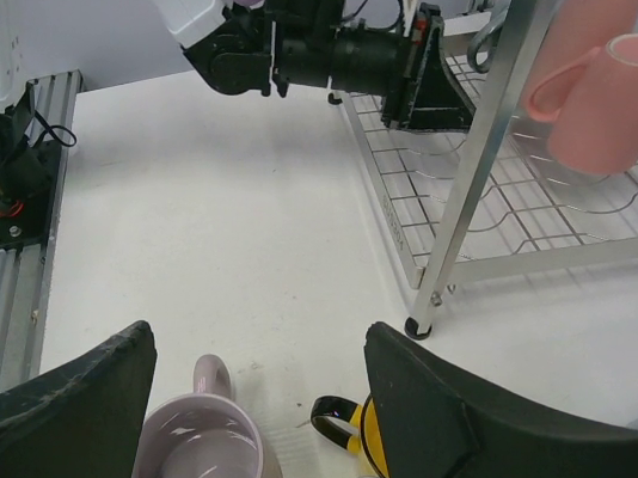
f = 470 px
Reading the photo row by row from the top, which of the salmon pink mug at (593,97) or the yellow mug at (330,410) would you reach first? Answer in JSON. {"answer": "the salmon pink mug"}
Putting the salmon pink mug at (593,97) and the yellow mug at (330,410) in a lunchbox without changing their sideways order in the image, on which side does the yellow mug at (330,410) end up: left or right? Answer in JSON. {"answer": "left"}
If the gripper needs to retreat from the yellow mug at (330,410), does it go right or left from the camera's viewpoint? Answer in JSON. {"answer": "left"}
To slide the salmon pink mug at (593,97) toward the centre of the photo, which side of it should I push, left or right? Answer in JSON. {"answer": "right"}
